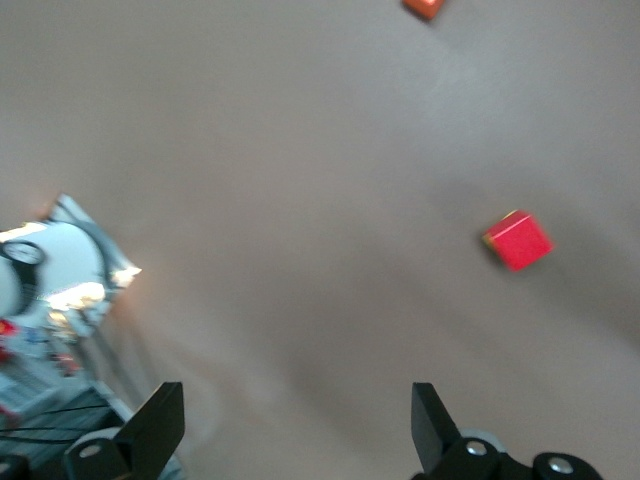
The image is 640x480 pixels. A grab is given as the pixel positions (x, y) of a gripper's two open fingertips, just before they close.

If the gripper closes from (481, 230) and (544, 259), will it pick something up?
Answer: Yes

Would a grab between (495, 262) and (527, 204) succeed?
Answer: Yes

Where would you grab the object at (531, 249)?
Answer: [[491, 256], [543, 221]]

